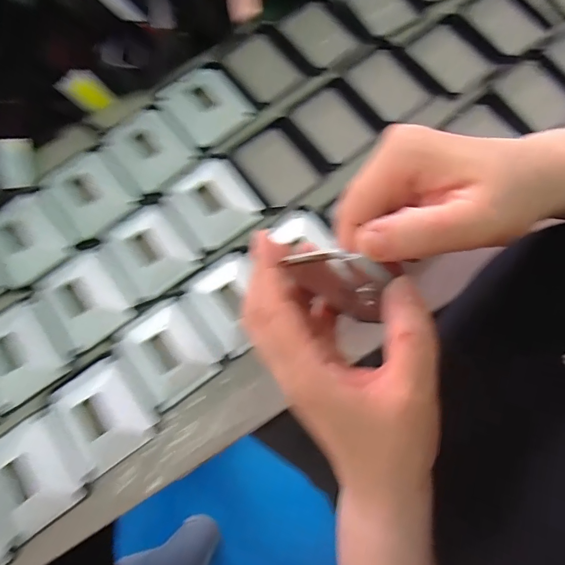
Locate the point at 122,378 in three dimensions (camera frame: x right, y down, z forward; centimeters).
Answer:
(-13.0, 7.8, 32.0)

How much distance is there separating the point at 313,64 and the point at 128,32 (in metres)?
0.18

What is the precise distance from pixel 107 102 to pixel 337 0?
0.860ft

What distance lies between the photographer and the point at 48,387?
31.8 cm

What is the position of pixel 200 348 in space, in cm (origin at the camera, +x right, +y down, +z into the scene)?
(-6.7, 5.4, 32.3)

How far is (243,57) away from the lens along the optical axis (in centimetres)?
40.4

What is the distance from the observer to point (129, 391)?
31.8cm

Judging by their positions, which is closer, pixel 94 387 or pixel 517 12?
pixel 94 387

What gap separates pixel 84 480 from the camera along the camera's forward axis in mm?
298

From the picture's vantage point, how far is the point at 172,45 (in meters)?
0.38

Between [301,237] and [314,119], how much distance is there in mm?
124

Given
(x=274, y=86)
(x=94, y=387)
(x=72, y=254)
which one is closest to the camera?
(x=94, y=387)

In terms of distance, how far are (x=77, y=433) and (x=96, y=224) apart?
0.577ft

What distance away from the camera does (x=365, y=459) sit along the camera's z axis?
181 mm

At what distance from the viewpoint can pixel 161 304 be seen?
33.4cm

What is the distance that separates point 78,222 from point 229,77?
20.4 centimetres

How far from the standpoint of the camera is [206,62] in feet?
1.30

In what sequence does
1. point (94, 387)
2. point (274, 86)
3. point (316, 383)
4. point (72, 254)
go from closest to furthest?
1. point (316, 383)
2. point (94, 387)
3. point (72, 254)
4. point (274, 86)

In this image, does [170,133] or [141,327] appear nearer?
[141,327]

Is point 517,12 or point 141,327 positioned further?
point 517,12

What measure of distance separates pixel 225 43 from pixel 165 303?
0.27 metres

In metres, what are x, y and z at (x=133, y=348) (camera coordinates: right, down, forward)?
(-0.123, 0.054, 0.326)

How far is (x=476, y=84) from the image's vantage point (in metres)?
0.39
